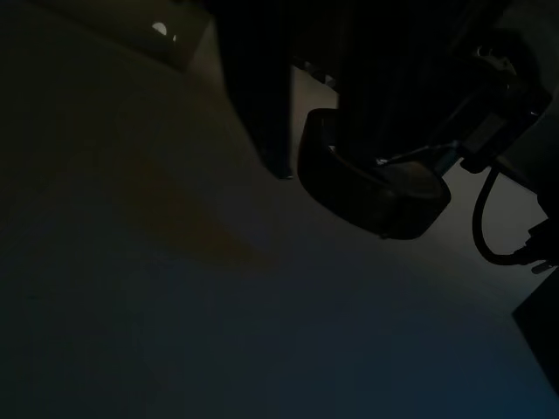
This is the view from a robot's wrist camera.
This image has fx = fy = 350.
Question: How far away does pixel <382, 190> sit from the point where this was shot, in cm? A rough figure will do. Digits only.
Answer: 10

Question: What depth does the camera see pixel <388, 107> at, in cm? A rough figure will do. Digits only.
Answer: 9

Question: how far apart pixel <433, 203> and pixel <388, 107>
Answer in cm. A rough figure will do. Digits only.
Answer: 4

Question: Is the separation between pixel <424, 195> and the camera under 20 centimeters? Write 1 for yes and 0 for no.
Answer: 1

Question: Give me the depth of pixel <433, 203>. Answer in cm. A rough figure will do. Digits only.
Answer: 11

